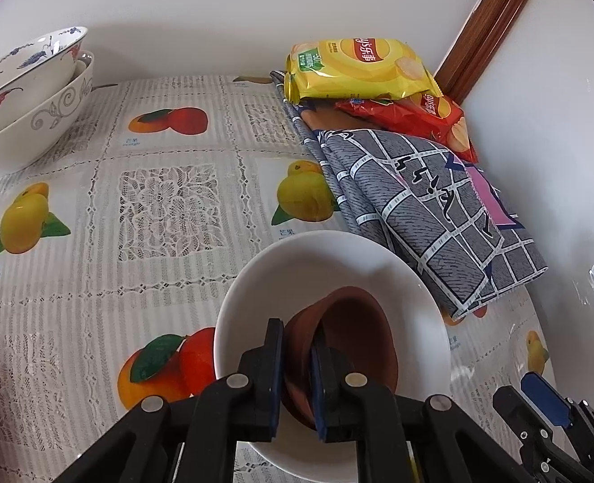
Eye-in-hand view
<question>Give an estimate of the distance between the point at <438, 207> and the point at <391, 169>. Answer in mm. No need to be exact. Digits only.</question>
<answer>62</answer>
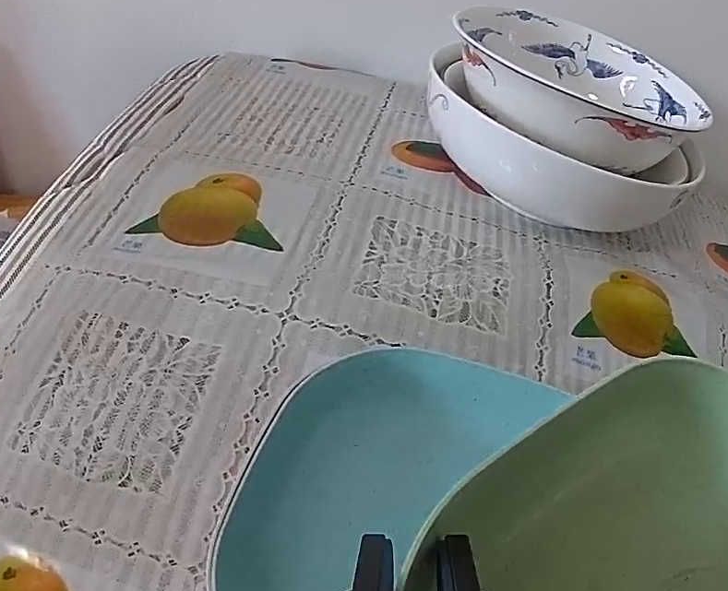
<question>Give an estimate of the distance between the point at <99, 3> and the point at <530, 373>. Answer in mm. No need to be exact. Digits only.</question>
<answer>500</answer>
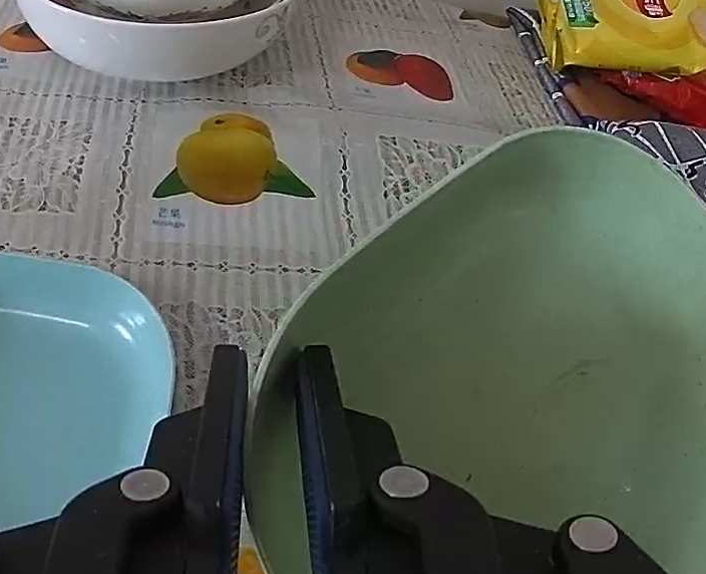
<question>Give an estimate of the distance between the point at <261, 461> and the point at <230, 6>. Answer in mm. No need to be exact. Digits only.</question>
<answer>308</answer>
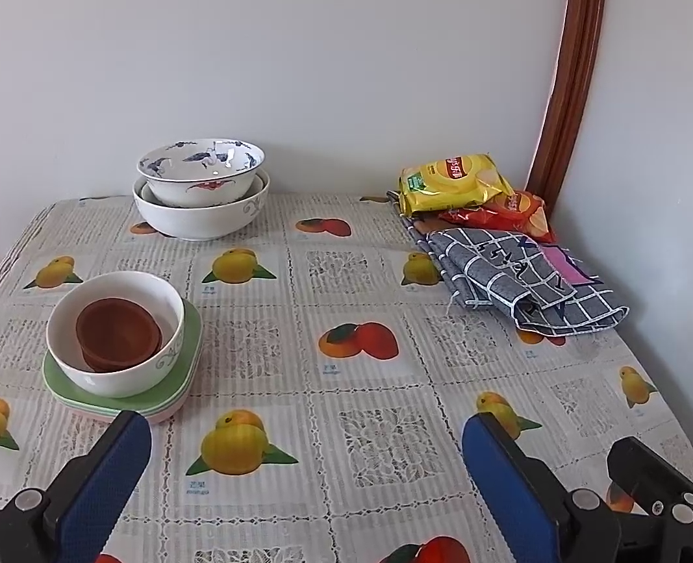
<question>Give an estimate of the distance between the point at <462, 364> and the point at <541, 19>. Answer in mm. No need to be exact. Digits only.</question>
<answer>687</answer>
